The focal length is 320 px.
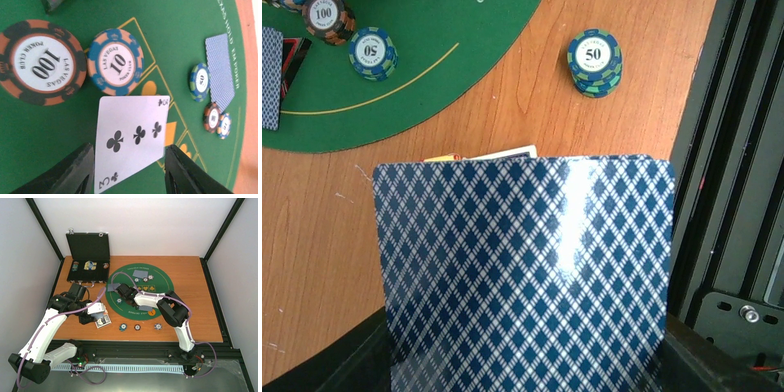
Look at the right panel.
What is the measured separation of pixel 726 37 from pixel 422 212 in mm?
306

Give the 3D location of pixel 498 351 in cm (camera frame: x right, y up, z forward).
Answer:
(-0.4, -3.0, 6.1)

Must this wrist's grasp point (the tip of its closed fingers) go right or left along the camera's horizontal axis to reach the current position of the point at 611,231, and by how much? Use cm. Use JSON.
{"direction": "right", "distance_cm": 1.6}

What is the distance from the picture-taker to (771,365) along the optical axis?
0.247m

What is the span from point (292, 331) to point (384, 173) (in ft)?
1.097

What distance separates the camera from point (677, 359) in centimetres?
6.3

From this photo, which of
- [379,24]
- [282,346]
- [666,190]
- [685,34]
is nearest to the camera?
[666,190]

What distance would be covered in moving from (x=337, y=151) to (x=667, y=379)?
31.3 centimetres

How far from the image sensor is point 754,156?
0.826 ft

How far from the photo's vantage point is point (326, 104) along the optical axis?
0.954 feet

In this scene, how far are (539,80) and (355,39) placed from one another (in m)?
0.162

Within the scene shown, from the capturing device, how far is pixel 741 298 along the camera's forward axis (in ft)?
0.816

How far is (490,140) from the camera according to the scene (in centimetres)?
27.5

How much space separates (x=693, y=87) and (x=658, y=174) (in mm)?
252

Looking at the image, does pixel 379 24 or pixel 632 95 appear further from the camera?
pixel 379 24

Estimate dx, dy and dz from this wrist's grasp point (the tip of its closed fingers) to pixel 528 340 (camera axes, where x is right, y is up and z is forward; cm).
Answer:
(0.1, 0.7, -3.5)

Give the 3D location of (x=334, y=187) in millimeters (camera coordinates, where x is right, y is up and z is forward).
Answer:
(-173, 9, 295)

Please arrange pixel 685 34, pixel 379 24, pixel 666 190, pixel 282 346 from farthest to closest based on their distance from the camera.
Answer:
1. pixel 282 346
2. pixel 379 24
3. pixel 685 34
4. pixel 666 190

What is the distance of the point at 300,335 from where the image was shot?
0.305m

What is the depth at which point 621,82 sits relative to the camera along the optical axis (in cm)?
26.1

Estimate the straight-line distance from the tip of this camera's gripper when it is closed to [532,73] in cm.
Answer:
22.3

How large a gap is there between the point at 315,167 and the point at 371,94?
8.7 cm

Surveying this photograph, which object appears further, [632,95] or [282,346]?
[282,346]

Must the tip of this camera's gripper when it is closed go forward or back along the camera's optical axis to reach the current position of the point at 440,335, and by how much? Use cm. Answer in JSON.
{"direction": "back", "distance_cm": 3.1}

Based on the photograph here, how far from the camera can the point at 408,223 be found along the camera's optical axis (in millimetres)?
65

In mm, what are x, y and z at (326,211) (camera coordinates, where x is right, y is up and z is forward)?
(-182, -13, 297)

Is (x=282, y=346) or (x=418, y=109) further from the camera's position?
(x=282, y=346)
